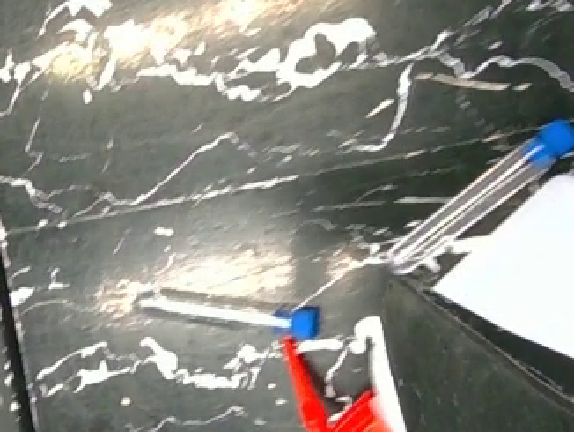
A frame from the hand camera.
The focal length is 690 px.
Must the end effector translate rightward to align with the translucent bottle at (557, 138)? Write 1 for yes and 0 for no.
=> 1
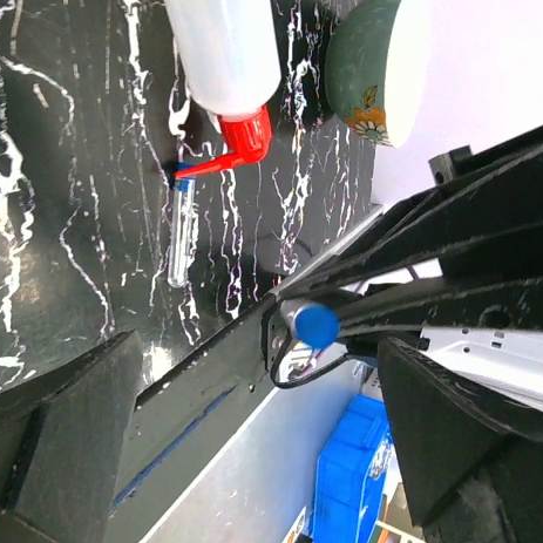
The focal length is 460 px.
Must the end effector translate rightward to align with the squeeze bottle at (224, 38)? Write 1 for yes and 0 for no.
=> 0
